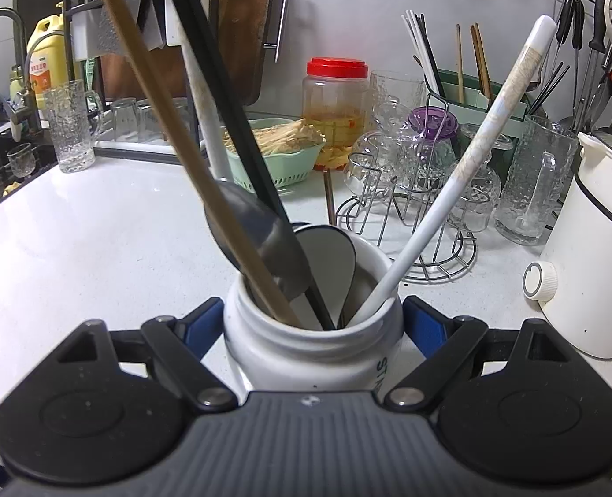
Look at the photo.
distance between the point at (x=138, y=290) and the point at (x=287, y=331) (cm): 23.7
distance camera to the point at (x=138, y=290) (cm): 27.8
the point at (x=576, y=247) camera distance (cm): 21.6
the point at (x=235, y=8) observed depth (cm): 41.5
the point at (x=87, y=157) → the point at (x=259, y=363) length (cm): 56.4
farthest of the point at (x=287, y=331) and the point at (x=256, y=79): point at (x=256, y=79)
